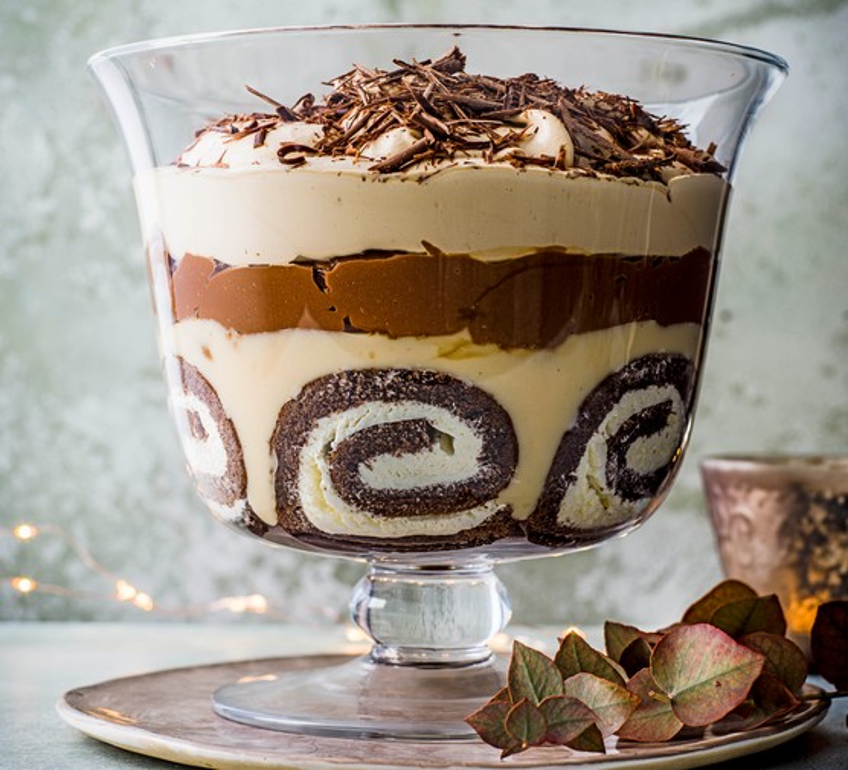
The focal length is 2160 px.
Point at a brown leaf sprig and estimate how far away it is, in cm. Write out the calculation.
Pixel: (662, 677)
Endpoints: (467, 720), (845, 638)
Size in pixels = √((845 − 467)² + (720 − 638)²) = 387 px
Real size ≈ 11.1 cm
Depth = focal length × real size ÷ size in pixels = 2160 × 11.1 ÷ 387 = 62.0 cm
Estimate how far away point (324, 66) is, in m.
0.661
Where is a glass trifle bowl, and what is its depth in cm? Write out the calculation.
Pixel: (432, 313)
Endpoints: (359, 734), (481, 26)
Size in pixels = √((481 − 359)² + (734 − 26)²) = 718 px
Real size ≈ 21.5 cm
Depth = focal length × real size ÷ size in pixels = 2160 × 21.5 ÷ 718 = 64.7 cm
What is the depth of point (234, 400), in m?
0.658
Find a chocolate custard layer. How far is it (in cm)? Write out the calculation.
Pixel: (447, 295)
Endpoints: (177, 295), (708, 290)
Size in pixels = √((708 − 177)² + (295 − 290)²) = 531 px
Real size ≈ 15.5 cm
Depth = focal length × real size ÷ size in pixels = 2160 × 15.5 ÷ 531 = 63.1 cm
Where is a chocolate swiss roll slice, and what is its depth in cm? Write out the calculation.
Pixel: (394, 461)
Endpoints: (275, 458), (513, 467)
Size in pixels = √((513 − 275)² + (467 − 458)²) = 238 px
Real size ≈ 7.0 cm
Depth = focal length × real size ÷ size in pixels = 2160 × 7.0 ÷ 238 = 63.5 cm
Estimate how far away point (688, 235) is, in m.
0.664
